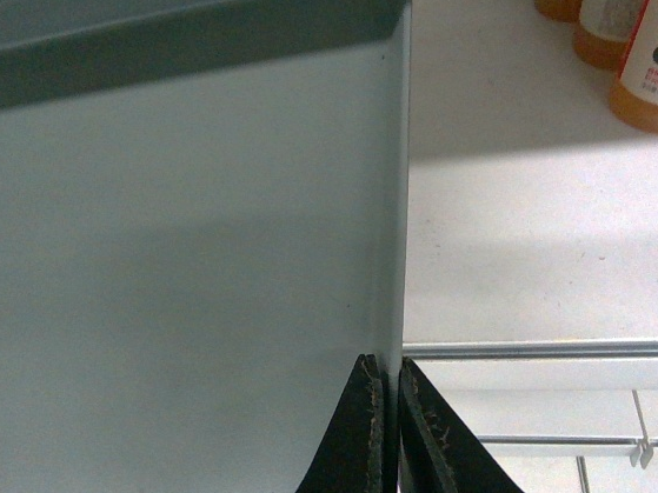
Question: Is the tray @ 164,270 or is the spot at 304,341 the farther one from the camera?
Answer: The tray @ 164,270

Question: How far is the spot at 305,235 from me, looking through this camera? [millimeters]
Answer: 125 mm

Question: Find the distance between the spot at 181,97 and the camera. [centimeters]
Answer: 16.3 cm

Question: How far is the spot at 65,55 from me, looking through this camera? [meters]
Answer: 0.194 m

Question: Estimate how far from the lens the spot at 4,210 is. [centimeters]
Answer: 16.7 cm

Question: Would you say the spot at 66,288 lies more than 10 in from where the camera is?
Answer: No

